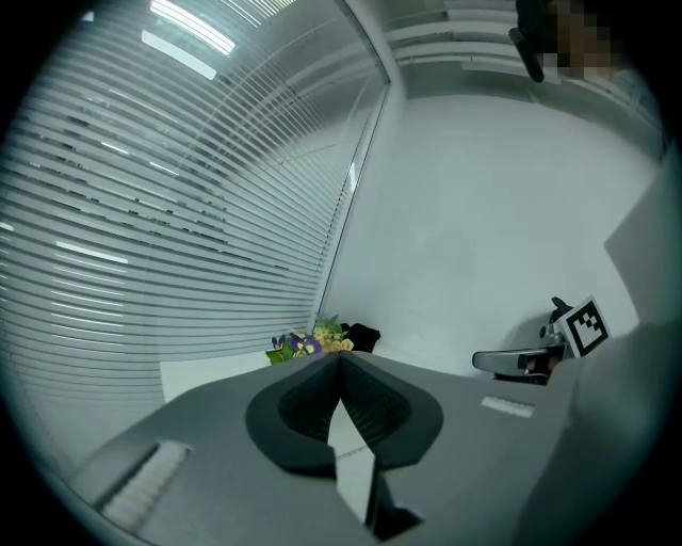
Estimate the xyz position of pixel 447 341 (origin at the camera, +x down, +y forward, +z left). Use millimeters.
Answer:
(315, 609, -473)

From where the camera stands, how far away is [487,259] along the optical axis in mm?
572

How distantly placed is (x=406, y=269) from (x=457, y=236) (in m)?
0.297

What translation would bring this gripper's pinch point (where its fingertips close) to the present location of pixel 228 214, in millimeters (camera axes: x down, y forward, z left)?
(-182, 201, 263)

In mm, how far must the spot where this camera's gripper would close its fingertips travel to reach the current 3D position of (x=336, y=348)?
396

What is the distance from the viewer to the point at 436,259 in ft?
2.284

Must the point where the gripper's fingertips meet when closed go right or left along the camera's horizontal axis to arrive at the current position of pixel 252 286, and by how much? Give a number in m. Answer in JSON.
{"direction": "left", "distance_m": 0.248}

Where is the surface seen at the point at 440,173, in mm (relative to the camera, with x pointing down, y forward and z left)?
(-551, 734, -558)

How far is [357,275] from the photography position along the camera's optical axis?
34.88 inches

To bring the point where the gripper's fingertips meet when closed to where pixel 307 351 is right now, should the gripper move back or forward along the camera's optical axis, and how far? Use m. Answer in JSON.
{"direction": "forward", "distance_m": 0.146}

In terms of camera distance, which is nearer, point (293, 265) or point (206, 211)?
point (206, 211)

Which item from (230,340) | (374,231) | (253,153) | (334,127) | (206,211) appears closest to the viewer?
(206,211)

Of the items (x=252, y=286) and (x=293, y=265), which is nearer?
(x=252, y=286)

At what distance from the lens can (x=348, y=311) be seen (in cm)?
87.2

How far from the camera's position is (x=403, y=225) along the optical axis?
803 millimetres

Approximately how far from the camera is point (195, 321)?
0.282 m

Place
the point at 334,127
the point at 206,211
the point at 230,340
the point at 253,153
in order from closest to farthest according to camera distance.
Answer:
the point at 206,211 < the point at 253,153 < the point at 230,340 < the point at 334,127

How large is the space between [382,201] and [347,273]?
0.471m

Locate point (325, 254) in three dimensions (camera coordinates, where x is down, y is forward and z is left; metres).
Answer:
(-0.068, 0.638, 0.062)

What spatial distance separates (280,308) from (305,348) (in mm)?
276

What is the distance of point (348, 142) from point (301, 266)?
0.584 meters

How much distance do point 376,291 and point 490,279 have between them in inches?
21.45

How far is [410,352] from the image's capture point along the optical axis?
680 mm

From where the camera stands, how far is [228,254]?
0.332 meters

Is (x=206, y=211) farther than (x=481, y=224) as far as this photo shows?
No

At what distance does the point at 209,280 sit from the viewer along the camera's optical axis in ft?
0.992

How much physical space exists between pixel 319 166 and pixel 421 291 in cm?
68.4
